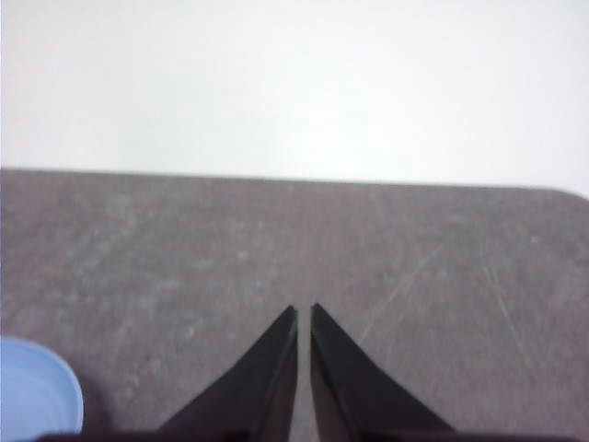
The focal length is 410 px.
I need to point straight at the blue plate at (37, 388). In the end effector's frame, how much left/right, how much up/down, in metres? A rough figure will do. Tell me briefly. Move 0.18 metres left and 0.14 metres down.
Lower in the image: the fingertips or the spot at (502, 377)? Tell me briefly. In the image, the spot at (502, 377) appears lower than the fingertips.
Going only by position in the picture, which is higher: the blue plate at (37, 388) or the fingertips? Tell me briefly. The fingertips are higher in the picture.
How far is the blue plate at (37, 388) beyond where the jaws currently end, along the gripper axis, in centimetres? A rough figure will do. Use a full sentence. In the gripper's forward direction, the gap from the tips to the blue plate at (37, 388) measures 12 centimetres.
